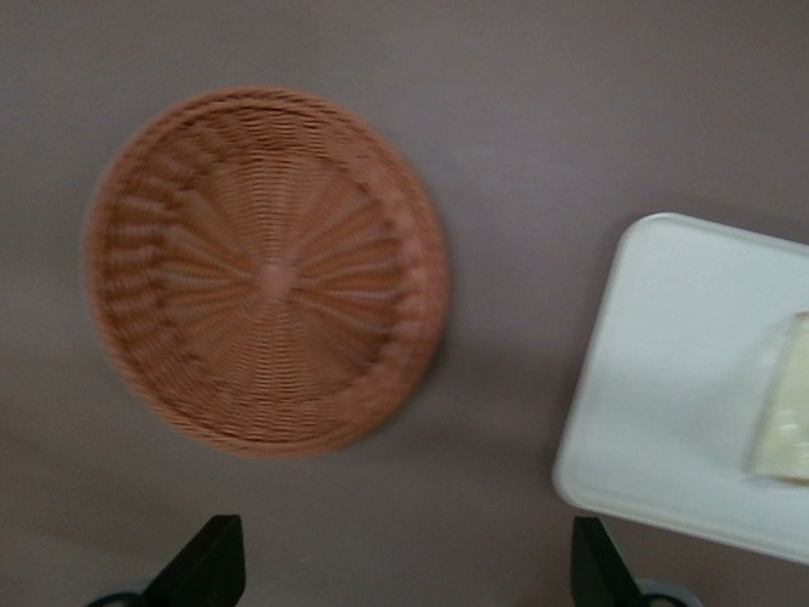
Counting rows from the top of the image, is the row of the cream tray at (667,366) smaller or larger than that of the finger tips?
Smaller
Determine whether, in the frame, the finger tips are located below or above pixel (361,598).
Above
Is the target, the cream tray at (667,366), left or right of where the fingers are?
Right
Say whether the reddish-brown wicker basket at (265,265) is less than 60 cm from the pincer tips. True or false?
True
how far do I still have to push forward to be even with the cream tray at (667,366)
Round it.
31 cm
